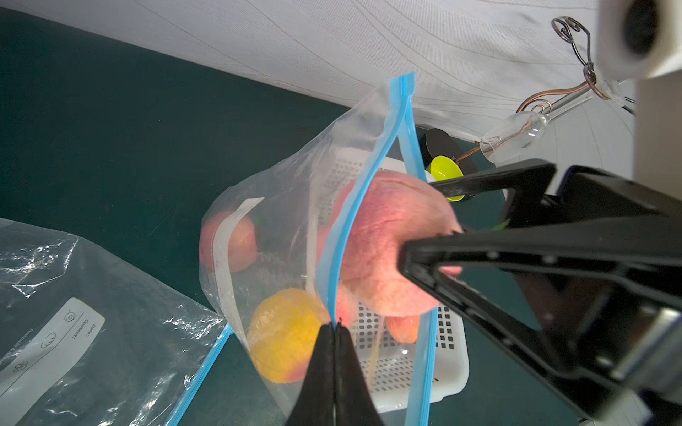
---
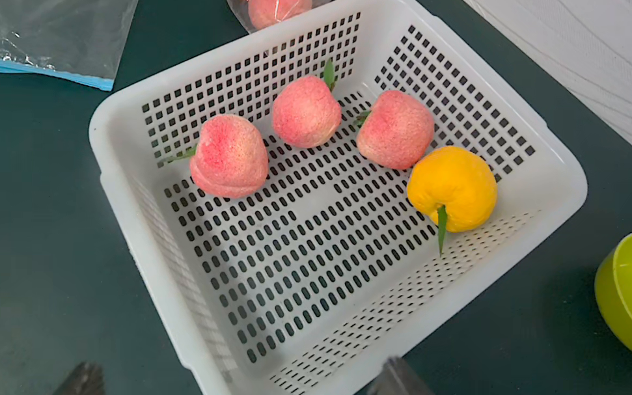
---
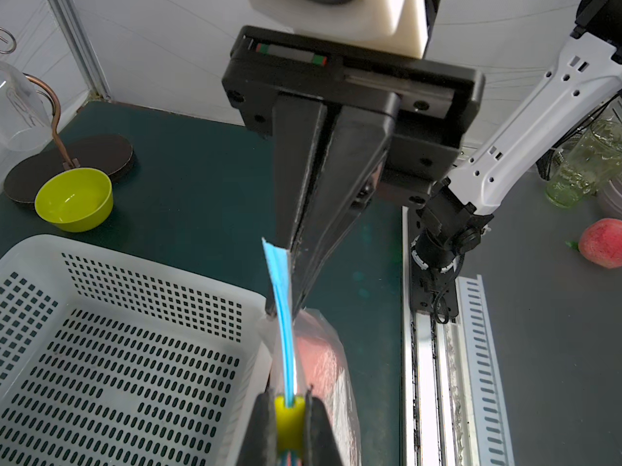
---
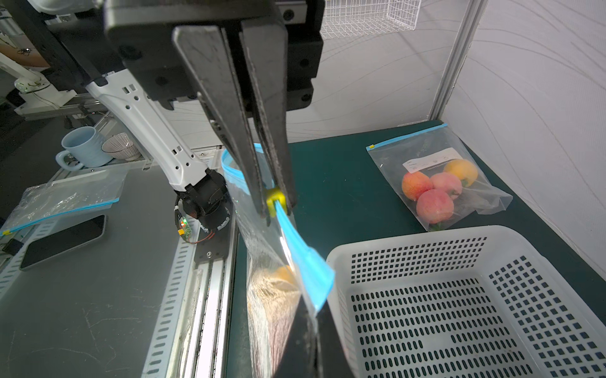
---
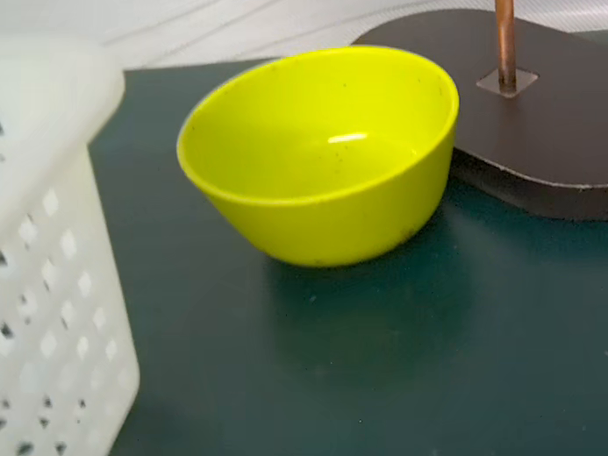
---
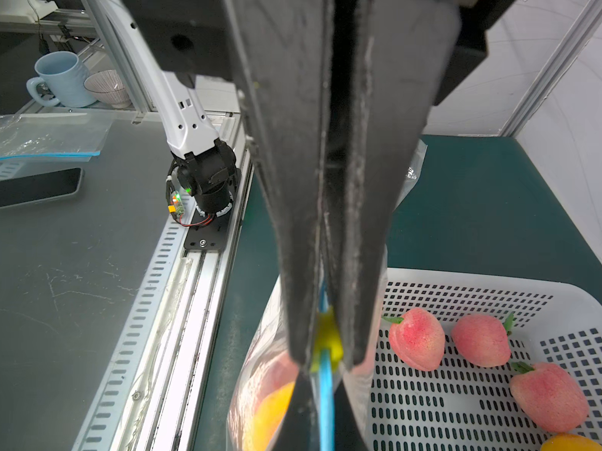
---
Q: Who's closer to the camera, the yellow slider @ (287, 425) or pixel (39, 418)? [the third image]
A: The yellow slider @ (287, 425).
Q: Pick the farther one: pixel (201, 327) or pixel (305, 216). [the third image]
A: Pixel (201, 327).
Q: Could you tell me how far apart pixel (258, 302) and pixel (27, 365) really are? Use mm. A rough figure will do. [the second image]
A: 199 millimetres.
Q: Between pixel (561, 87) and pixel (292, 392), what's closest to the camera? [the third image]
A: Pixel (292, 392).
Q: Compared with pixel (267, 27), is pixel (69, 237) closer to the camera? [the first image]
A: Yes.
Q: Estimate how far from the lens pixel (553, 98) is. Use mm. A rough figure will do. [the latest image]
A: 594 millimetres.
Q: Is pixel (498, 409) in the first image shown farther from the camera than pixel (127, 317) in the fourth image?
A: Yes.
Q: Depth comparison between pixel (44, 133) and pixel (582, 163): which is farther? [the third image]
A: Pixel (582, 163).
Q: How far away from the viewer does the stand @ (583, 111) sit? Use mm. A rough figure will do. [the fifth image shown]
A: 286 millimetres.
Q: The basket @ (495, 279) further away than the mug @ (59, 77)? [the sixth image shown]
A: No.
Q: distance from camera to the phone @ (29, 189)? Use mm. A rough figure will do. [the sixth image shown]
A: 544 millimetres.
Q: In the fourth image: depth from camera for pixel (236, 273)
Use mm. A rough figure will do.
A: 457 millimetres.
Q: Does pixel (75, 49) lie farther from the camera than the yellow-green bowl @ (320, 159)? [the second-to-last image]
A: No.
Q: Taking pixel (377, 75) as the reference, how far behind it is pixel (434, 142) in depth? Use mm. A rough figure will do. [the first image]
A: 114 millimetres.
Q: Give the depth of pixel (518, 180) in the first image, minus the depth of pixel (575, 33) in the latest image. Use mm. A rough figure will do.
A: -381 millimetres.
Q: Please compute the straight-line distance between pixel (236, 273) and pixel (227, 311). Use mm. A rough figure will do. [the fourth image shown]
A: 70 millimetres.
